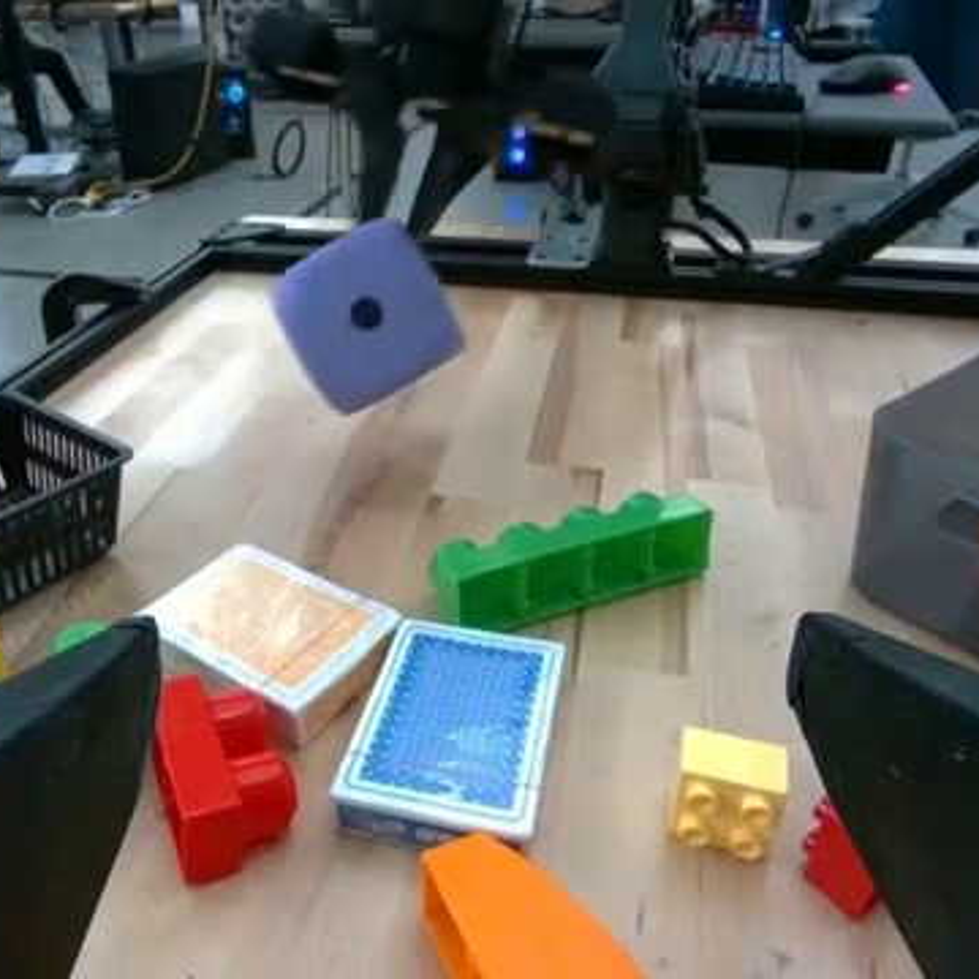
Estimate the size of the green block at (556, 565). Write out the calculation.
Physical span ≈ 12.8 cm
Endpoints: (438, 596), (711, 525)
Span in pixels = sqrt((711 - 438)^2 + (596 - 525)^2) = 282 px
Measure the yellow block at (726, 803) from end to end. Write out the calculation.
Physical span ≈ 3.4 cm
Endpoints: (718, 844), (741, 738)
Span in pixels = sqrt((741 - 718)^2 + (844 - 738)^2) = 108 px
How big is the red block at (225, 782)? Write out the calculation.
Physical span ≈ 6.2 cm
Endpoints: (197, 678), (245, 851)
Span in pixels = sqrt((245 - 197)^2 + (851 - 678)^2) = 180 px
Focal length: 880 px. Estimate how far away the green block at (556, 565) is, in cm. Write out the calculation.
Depth = focal length * physical span / span in pixels = 880 * 12.8 / 282 = 39.9 cm
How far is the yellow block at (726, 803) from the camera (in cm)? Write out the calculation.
Depth = focal length * physical span / span in pixels = 880 * 3.4 / 108 = 27.7 cm
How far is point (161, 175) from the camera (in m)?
4.25
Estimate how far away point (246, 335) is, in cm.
65.5
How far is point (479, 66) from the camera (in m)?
0.41
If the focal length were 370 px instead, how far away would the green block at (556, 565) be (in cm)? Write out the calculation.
Depth = focal length * physical span / span in pixels = 370 * 12.8 / 282 = 16.8 cm
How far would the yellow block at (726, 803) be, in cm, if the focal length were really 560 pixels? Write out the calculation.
Depth = focal length * physical span / span in pixels = 560 * 3.4 / 108 = 17.6 cm
